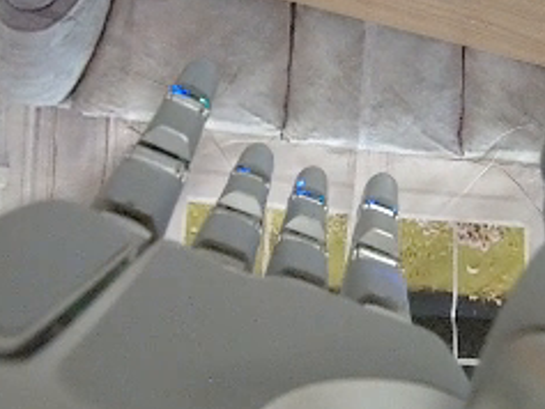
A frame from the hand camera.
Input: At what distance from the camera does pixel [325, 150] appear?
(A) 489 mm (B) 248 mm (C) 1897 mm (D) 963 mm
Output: A
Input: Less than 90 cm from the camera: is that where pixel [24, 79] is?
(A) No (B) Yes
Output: B
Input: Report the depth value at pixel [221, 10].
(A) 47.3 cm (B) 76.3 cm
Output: A
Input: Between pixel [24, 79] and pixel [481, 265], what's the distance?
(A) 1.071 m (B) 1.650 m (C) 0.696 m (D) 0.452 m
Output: D
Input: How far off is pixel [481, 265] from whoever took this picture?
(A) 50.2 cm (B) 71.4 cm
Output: A
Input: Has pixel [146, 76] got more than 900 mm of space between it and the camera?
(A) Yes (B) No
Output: B
